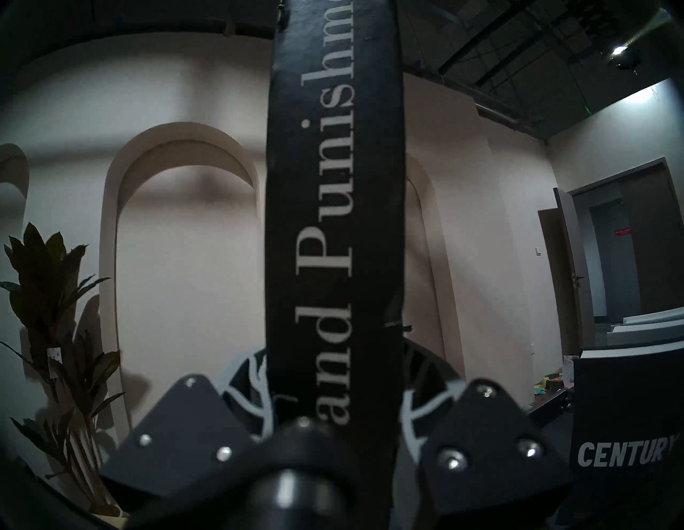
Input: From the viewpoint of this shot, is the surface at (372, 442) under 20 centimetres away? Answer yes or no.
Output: yes
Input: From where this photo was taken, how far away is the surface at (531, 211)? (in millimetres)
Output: 2779 millimetres
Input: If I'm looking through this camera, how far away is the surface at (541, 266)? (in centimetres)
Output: 267 centimetres
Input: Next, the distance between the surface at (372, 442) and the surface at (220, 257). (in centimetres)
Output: 154 centimetres
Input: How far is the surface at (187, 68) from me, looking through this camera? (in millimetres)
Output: 1361 millimetres
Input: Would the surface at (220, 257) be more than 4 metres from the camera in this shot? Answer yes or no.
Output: no
